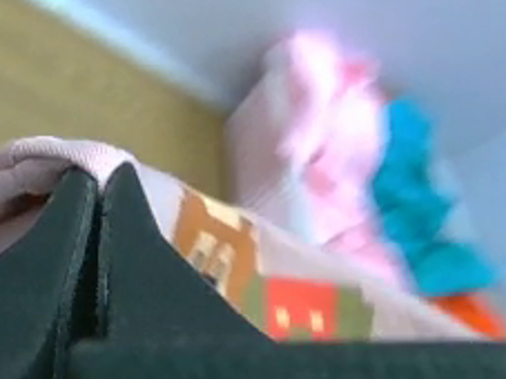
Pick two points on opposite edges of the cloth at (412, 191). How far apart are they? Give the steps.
Physical size: about 19.3 cm
Opposite edges: (388, 134), (457, 293)
Size in pixels = sqrt((457 - 388)^2 + (293 - 134)^2) = 173 px
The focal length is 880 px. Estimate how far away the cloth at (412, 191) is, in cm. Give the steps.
Distance from the camera = focal length * physical size / size in pixels = 880 * 19.3 / 173 = 98.2 cm
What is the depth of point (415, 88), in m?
1.002
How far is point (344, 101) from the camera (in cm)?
92.1
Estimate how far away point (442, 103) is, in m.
1.024
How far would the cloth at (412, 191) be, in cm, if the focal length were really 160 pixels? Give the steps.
Distance from the camera = focal length * physical size / size in pixels = 160 * 19.3 / 173 = 17.8 cm
